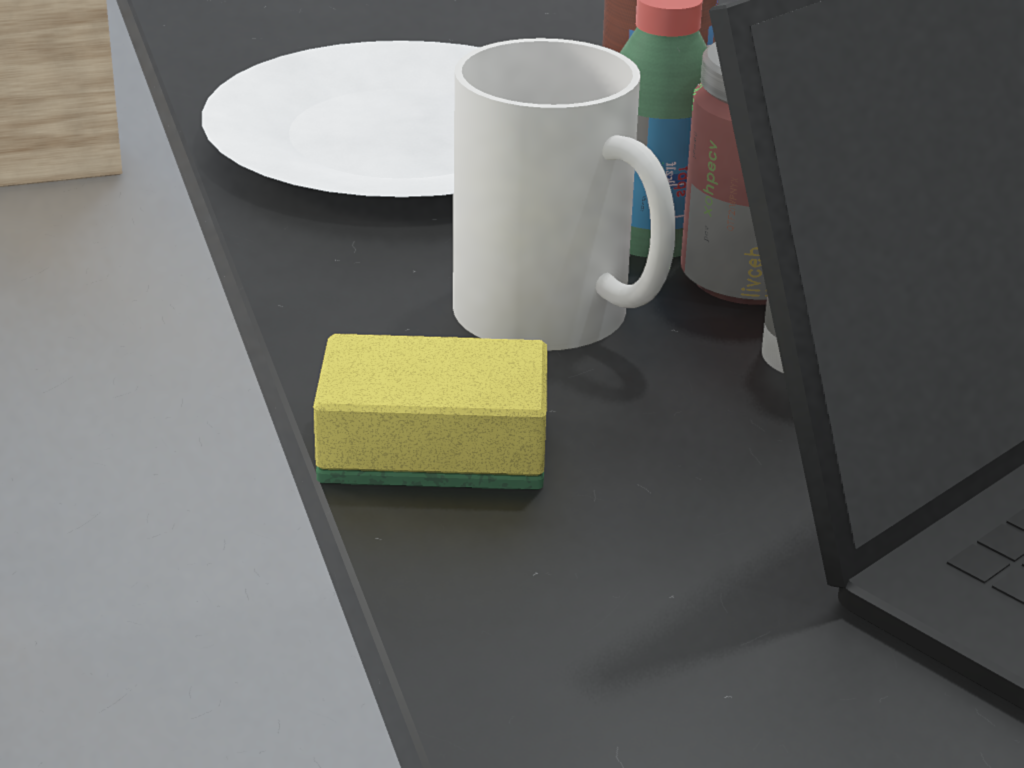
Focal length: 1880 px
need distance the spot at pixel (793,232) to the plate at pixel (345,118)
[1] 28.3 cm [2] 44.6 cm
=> [2]
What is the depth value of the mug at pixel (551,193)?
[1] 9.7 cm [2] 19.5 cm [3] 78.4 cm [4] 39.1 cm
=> [3]
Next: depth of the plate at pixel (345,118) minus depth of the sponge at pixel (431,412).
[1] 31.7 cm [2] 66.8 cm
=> [1]
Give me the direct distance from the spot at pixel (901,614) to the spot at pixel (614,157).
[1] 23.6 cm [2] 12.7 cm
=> [1]
